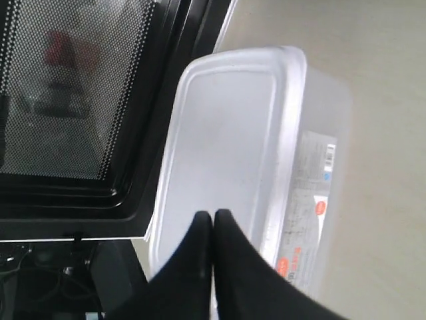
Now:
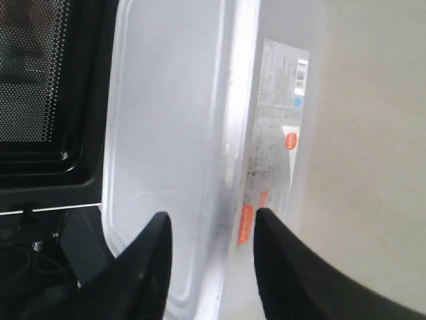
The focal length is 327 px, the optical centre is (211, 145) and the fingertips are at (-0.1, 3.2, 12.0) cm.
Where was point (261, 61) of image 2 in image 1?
[300, 148]
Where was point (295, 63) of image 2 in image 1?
[325, 147]
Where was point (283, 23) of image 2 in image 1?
[317, 117]
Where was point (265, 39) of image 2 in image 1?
[303, 130]
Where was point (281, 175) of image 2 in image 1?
[312, 235]
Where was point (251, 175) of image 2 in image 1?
[288, 234]
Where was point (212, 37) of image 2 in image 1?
[262, 125]
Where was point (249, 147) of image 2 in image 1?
[288, 212]
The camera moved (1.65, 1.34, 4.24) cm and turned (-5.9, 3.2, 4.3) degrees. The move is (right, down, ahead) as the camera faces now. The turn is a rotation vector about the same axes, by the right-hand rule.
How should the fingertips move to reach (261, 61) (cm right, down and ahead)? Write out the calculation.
Same point in image 1: (300, 148)
Lens distortion: small
With the camera's turn undone = (300, 148) rotated by (5.9, -3.2, -4.3) degrees = (280, 108)
Disparity in y = 108 - 61 = 47 px
Pixels from centre = 108 - 145 = -37 px
Depth = (focal length * move down - pixels from centre * move ahead) / disparity = (327 * 1.34 - (-37) * 4.24) / 47 = (438.18 - (-156.88)) / 47 = 595.06 / 47 = 12.7 cm
Right of the camera = (x - centre x) * depth / focal length = (261 - 211) * 12.7 / 327 = 1.9 cm
Down from the camera = (y - centre y) * depth / focal length = (61 - 145) * 12.7 / 327 = -3.3 cm
Offset = (right, down, depth) - fingertips = (1.9, -3.3, 12.7) - (-0.1, 3.2, 12.0) = (2.0, -6.5, 0.7) cm
Between the fingers? no
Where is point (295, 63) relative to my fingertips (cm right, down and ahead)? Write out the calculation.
Same point in image 1: (325, 147)
Lens distortion: small
With the camera's turn undone = (325, 147) rotated by (5.9, -3.2, -4.3) degrees = (304, 106)
Disparity in y = 106 - 63 = 43 px
Pixels from centre = 106 - 145 = -39 px
Depth = (focal length * move down - pixels from centre * move ahead) / disparity = (327 * 1.34 - (-39) * 4.24) / 43 = (438.18 - (-165.36)) / 43 = 603.54 / 43 = 14.0 cm
Right of the camera = (x - centre x) * depth / focal length = (295 - 211) * 14.0 / 327 = 3.6 cm
Down from the camera = (y - centre y) * depth / focal length = (63 - 145) * 14.0 / 327 = -3.5 cm
Offset = (right, down, depth) - fingertips = (3.6, -3.5, 14.0) - (-0.1, 3.2, 12.0) = (3.7, -6.7, 2.0) cm
Between the fingers? no
